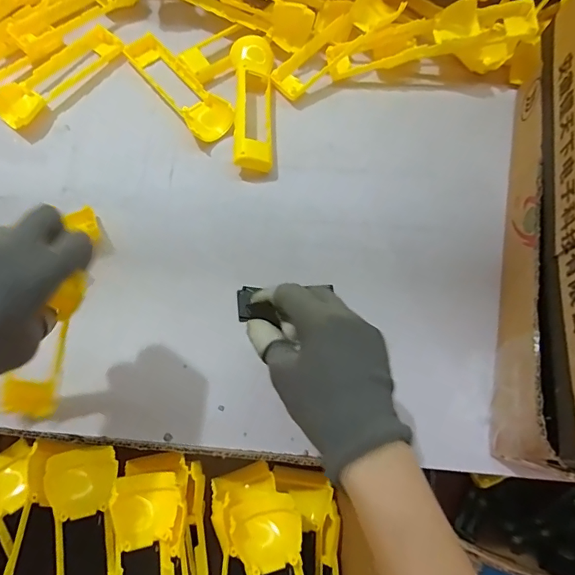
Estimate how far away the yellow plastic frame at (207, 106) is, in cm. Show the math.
Edges: (133, 42), (226, 134)
True size ≈ 15.0 cm
Apparent size = √((226 − 133)² + (134 − 42)²) = 131 px
Focal length ≈ 430 px
Distance from the camera = focal length × true size / apparent size = 430 × 15.0 / 131 = 49.2 cm
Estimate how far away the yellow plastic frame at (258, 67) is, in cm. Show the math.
Edges: (251, 35), (251, 171)
True size ≈ 15.2 cm
Apparent size = 171 − 35 = 136 px
Distance from the camera = focal length × true size / apparent size = 430 × 15.2 / 136 = 48.1 cm
